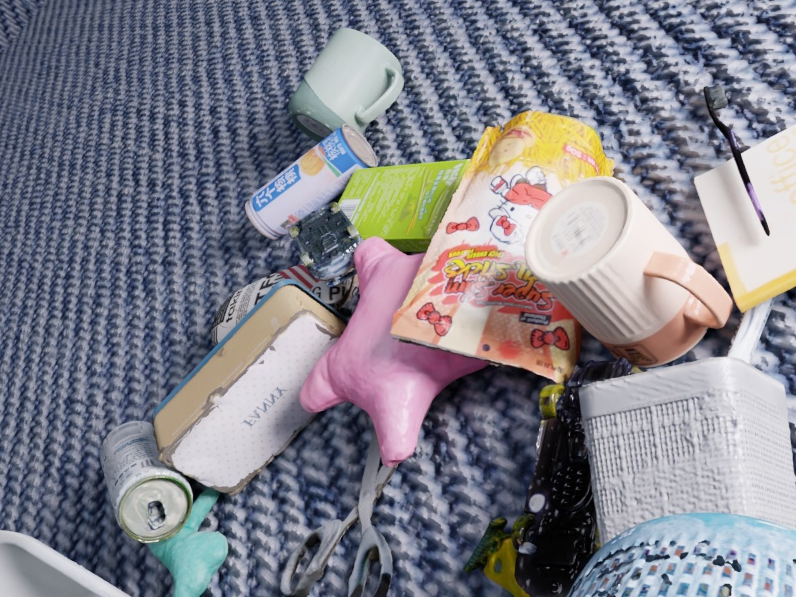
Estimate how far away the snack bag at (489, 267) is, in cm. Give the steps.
Edges: (551, 113), (482, 360)
True size ≈ 18.7 cm
Size in pixels = √((551 - 482)² + (360 - 113)²) = 256 px
Focal length ≈ 920 px
Distance from the camera = focal length × true size / size in pixels = 920 × 18.7 / 256 = 67.2 cm
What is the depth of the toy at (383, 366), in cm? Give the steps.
Edges: (421, 254), (312, 411)
True size ≈ 14.2 cm
Size in pixels = √((421 - 312)² + (411 - 254)²) = 191 px
Distance from the camera = focal length × true size / size in pixels = 920 × 14.2 / 191 = 68.4 cm
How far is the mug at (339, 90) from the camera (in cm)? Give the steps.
Edges: (378, 40), (313, 138)
True size ≈ 12.3 cm
Size in pixels = √((378 - 313)² + (138 - 40)²) = 118 px
Distance from the camera = focal length × true size / size in pixels = 920 × 12.3 / 118 = 95.9 cm
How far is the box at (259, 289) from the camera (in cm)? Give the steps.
Edges: (215, 315), (358, 288)
True size ≈ 13.3 cm
Size in pixels = √((358 - 215)² + (315 - 288)²) = 146 px
Distance from the camera = focal length × true size / size in pixels = 920 × 13.3 / 146 = 83.8 cm
